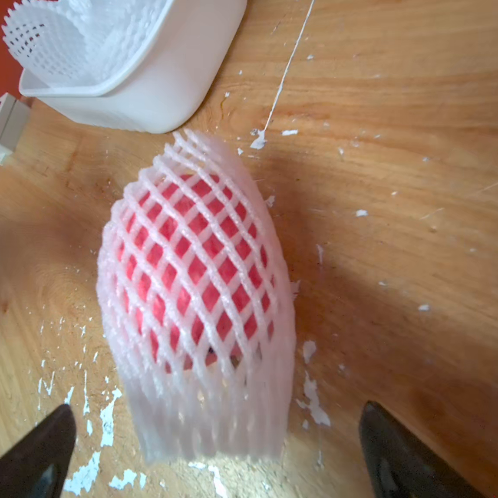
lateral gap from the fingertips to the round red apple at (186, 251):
left by 12 mm
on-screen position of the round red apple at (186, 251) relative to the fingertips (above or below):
above
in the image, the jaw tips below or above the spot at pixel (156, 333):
below
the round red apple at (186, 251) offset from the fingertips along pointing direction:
29 mm
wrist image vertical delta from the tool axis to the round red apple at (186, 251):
up by 42 mm
